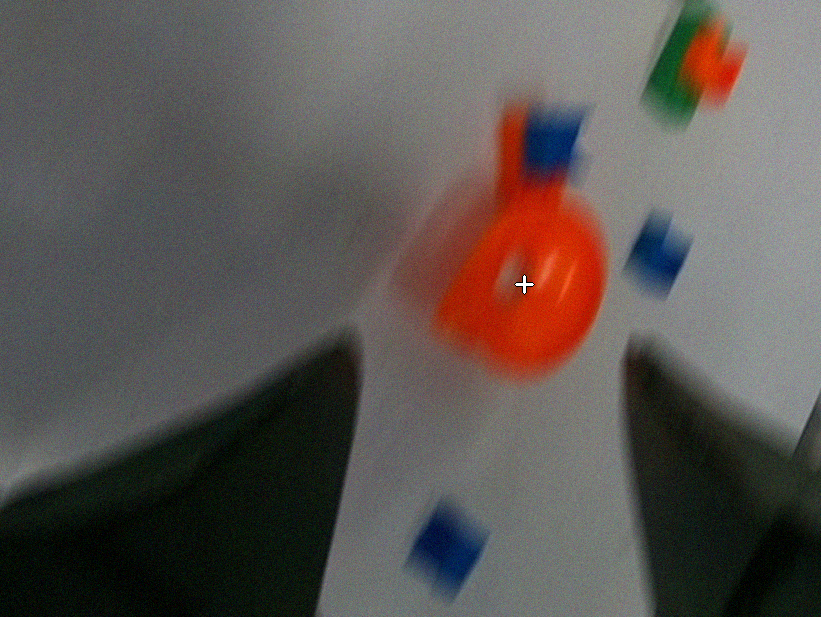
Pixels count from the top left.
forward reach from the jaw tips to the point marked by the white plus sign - 0.043 metres
